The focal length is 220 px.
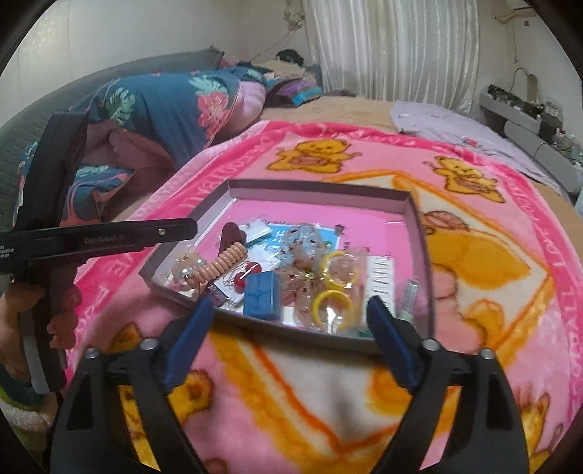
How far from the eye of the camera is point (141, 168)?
48.8cm

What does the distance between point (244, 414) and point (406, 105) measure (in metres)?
1.621

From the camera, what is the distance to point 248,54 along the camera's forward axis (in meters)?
1.961

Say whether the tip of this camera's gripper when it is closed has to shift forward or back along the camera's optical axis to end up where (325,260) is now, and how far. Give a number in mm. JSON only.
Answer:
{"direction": "forward", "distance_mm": 74}

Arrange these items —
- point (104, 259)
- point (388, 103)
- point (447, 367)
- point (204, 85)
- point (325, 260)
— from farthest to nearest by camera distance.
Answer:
point (388, 103)
point (204, 85)
point (104, 259)
point (325, 260)
point (447, 367)

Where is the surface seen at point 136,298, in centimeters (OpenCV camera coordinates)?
(-19.9, 7.6, 23.3)

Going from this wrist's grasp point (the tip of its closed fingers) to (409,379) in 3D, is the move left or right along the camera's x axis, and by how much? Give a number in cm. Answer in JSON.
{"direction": "right", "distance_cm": 4.1}

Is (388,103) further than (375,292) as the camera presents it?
Yes

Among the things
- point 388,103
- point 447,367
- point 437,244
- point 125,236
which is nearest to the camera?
point 447,367

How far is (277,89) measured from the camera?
1.081 m

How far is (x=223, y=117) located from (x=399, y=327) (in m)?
0.621

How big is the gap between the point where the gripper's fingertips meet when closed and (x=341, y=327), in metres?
0.061

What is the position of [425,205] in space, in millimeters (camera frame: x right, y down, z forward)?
(227, -56, 321)

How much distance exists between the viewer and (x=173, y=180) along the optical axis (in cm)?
45.5

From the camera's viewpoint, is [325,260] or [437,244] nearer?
[325,260]

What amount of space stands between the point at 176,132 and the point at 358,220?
0.451 metres

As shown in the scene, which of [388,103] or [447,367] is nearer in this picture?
[447,367]

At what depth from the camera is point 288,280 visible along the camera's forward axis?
20.5 centimetres

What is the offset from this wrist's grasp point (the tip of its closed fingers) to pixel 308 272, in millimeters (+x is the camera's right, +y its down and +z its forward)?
(17, -5, 83)

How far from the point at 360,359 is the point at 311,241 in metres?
0.125

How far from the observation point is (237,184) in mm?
371

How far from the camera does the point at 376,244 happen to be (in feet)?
0.874

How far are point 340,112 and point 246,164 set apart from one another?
70.7cm

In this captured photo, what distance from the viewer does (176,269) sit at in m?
0.238

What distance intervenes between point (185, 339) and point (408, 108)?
1466 mm

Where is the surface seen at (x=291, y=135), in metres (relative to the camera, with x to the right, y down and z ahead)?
(0.005, -0.302, 0.603)

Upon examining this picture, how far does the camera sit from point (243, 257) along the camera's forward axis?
24.8cm
